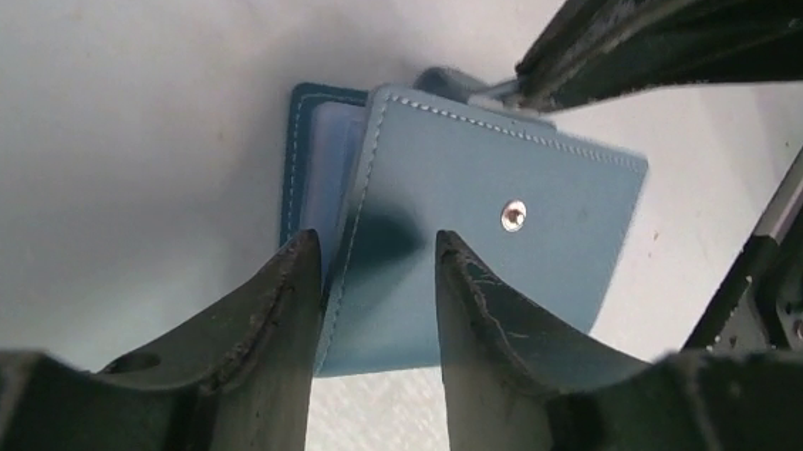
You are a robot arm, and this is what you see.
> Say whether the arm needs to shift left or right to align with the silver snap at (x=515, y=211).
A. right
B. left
A
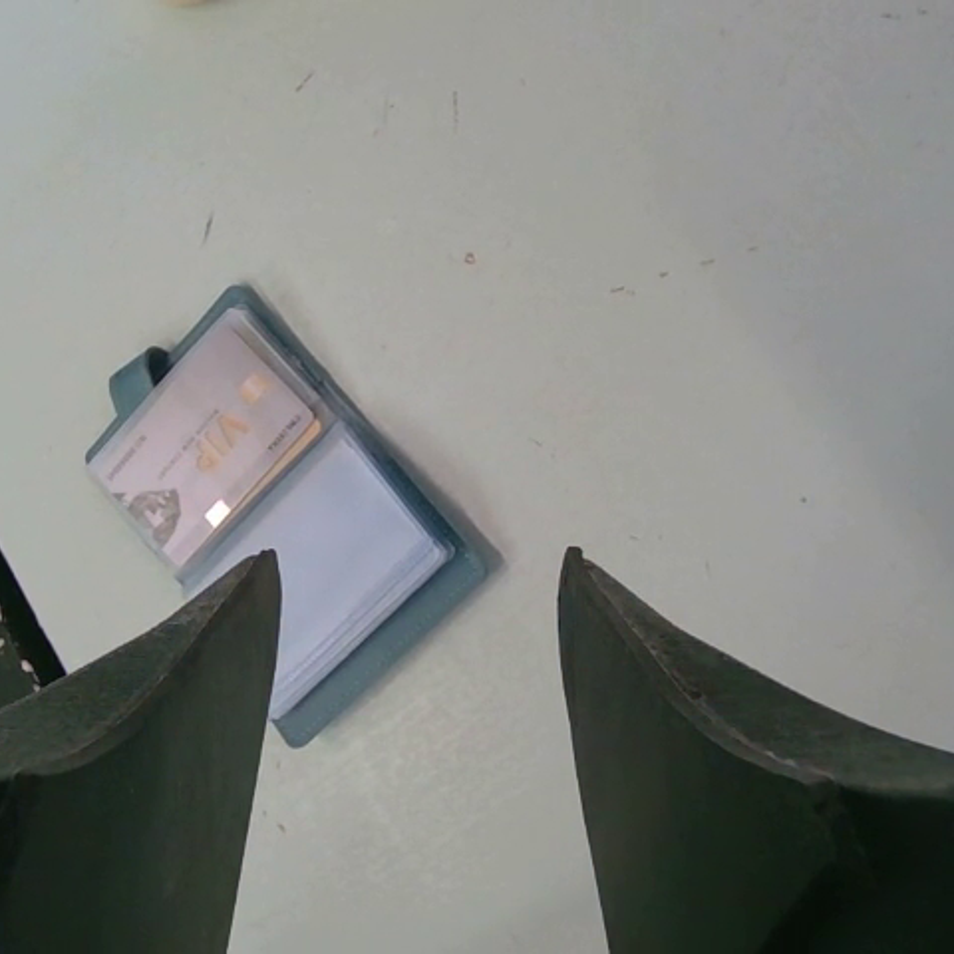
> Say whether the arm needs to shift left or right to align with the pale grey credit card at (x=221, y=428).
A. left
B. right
A
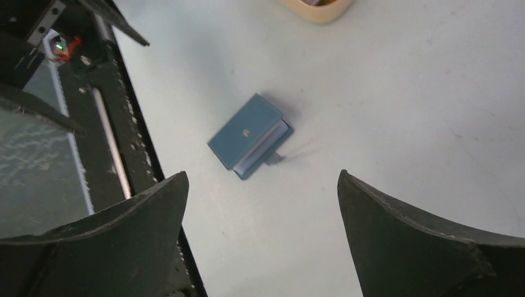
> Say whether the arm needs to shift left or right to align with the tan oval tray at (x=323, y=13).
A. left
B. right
B
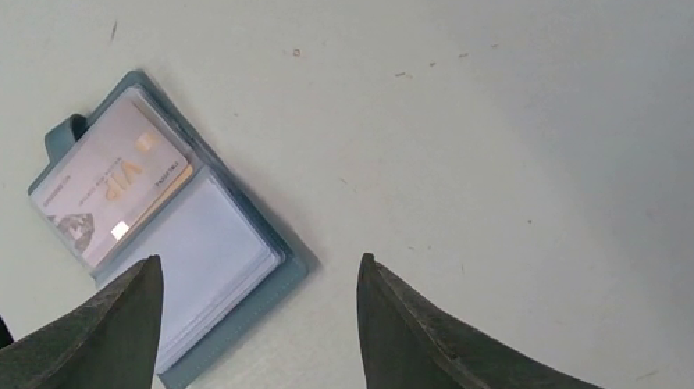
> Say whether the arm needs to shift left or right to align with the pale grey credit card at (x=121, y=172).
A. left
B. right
A
